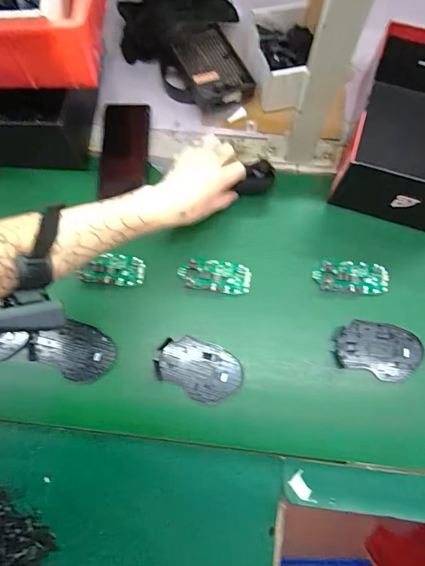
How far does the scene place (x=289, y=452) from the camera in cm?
41.4

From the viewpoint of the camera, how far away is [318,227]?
498 mm

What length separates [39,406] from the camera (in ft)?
1.445

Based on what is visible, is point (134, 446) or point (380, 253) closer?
point (134, 446)

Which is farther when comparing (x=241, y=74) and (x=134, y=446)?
(x=241, y=74)

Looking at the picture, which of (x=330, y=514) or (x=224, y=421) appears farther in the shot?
(x=330, y=514)

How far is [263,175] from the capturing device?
48.6cm

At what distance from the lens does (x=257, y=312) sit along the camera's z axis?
1.540 feet

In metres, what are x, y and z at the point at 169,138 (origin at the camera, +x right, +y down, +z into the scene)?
(-0.068, -0.221, 0.543)

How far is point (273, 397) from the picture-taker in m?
0.443

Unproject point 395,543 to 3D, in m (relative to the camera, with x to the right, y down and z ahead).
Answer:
(0.545, 0.783, 0.942)

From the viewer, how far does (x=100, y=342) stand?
0.455 metres

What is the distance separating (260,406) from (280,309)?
0.442 ft

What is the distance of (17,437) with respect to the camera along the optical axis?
1.378 ft

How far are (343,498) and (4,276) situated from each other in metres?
0.456

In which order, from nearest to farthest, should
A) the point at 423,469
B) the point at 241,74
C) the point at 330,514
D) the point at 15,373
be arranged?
the point at 423,469 → the point at 15,373 → the point at 241,74 → the point at 330,514

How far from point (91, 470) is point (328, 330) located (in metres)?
0.360

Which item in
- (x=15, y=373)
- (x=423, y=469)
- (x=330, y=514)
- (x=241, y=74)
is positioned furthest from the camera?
(x=330, y=514)

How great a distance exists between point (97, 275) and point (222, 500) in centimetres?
34.0

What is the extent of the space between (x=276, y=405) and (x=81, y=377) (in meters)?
0.267

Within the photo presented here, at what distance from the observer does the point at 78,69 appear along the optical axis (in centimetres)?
43.0

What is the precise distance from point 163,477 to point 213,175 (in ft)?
1.276

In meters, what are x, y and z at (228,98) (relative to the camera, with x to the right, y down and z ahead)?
(0.024, -0.274, 0.532)
